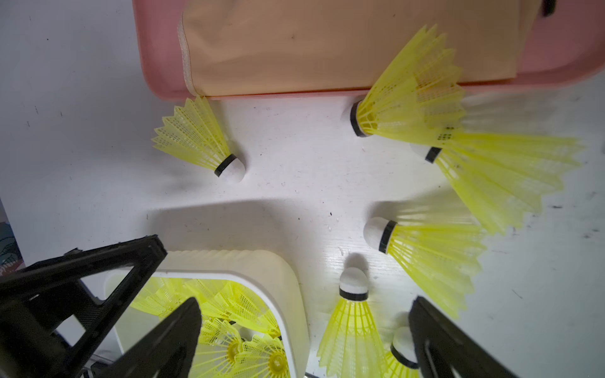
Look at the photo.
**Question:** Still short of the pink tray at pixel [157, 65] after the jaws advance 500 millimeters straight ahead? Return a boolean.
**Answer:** false

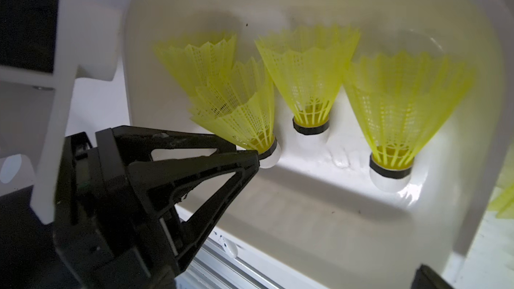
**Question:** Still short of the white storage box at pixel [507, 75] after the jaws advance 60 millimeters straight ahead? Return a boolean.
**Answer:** false

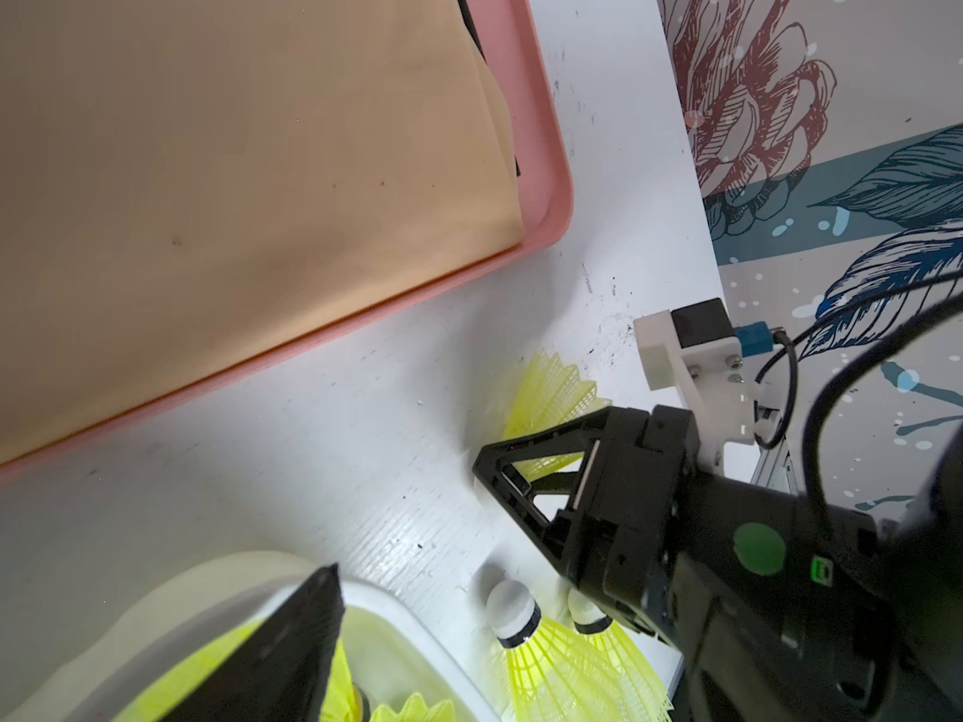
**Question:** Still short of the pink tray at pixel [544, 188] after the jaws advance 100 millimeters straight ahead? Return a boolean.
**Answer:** true

